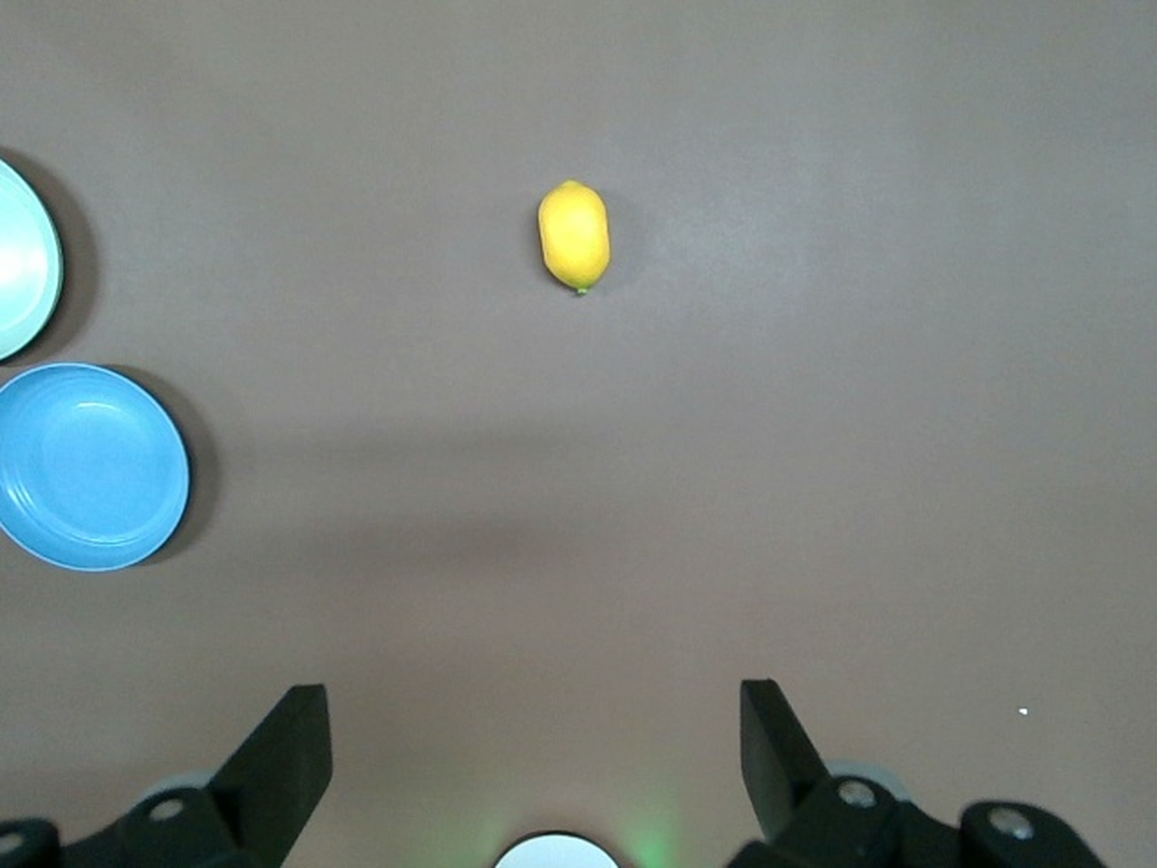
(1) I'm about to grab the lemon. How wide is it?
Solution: 0.055 meters wide.
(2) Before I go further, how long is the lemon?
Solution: It measures roughly 0.091 meters.
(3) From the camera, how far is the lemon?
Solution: The lemon sits about 0.577 meters away.
